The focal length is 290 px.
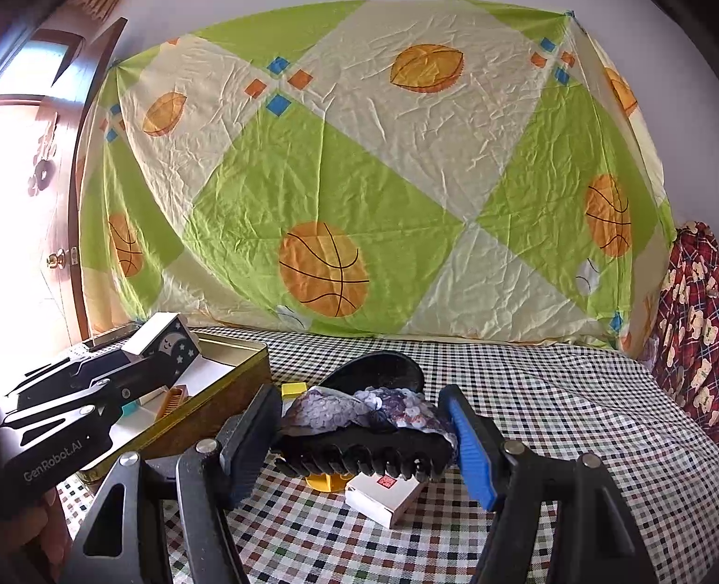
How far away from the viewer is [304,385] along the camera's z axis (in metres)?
0.299

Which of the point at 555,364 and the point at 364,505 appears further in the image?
the point at 555,364

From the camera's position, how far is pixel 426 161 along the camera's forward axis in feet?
1.378

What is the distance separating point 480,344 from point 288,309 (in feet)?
1.131

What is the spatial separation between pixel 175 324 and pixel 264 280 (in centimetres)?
35.5

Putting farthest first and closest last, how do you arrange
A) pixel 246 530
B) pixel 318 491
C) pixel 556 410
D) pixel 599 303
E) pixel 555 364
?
pixel 599 303, pixel 555 364, pixel 556 410, pixel 318 491, pixel 246 530

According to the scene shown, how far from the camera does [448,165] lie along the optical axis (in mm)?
417

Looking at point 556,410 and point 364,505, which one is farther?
point 556,410

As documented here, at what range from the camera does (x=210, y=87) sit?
42.7 cm

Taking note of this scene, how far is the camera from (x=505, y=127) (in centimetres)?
38.9

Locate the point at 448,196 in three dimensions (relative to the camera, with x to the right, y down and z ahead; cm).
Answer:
(14.2, -15.4, 42.6)

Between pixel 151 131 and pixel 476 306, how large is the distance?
781 mm

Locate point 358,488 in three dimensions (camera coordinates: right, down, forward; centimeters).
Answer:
(-0.1, 13.2, 16.1)

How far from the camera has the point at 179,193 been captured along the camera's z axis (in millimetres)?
476

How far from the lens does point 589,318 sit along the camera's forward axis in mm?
413

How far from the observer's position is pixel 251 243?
0.480 metres

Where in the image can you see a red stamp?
[386,481]

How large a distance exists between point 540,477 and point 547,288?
46.9 cm
